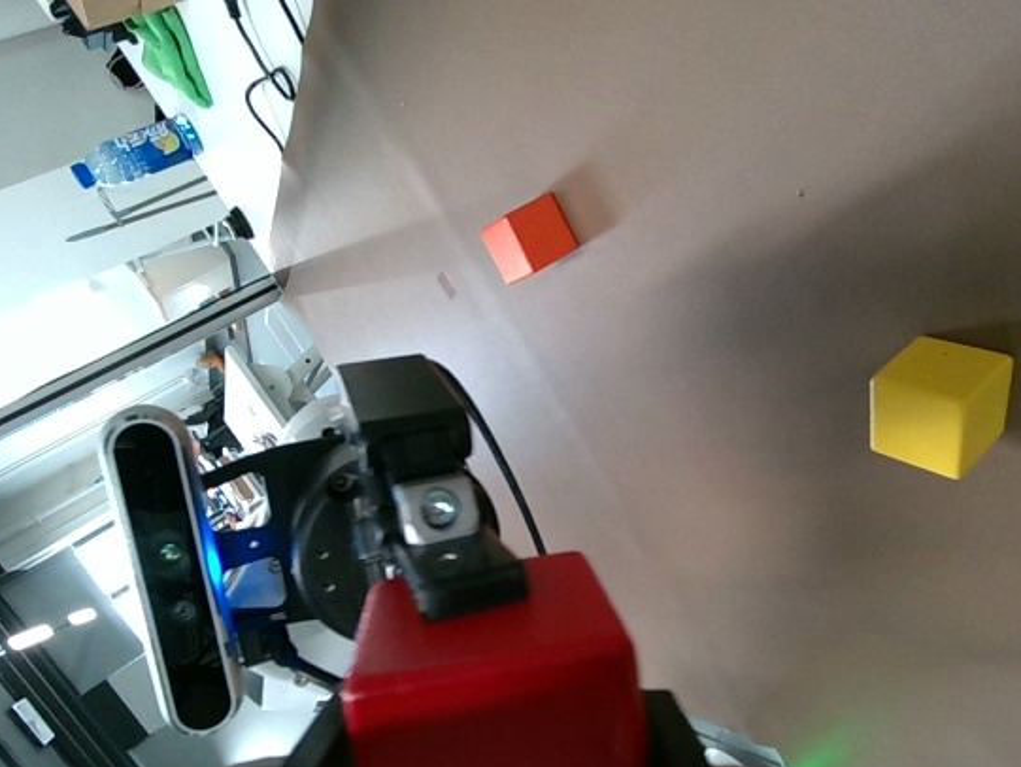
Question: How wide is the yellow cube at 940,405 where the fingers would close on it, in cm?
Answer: 6.9 cm.

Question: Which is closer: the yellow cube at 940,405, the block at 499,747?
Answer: The block.

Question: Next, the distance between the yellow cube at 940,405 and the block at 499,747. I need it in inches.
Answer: 11.4 in.

